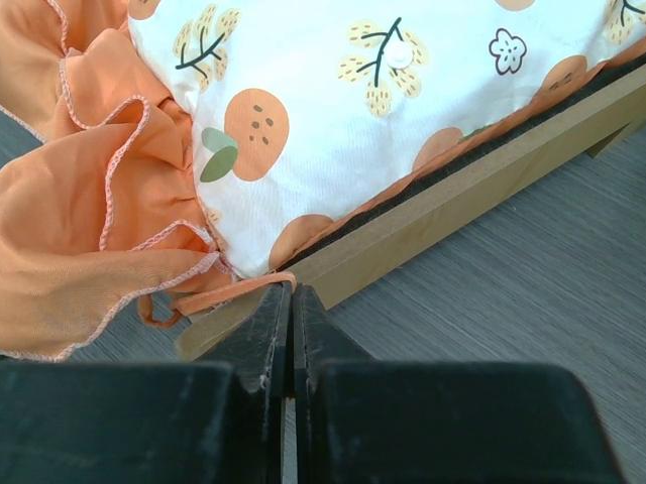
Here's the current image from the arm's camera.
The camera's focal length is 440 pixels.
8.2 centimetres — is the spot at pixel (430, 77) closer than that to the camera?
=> no
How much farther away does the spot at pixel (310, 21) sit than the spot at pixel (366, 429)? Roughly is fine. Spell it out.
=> fifteen centimetres
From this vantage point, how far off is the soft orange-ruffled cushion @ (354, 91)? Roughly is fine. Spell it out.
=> eighteen centimetres
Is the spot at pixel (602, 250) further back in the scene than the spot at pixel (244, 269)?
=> yes
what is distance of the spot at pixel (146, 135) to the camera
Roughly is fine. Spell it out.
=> eighteen centimetres
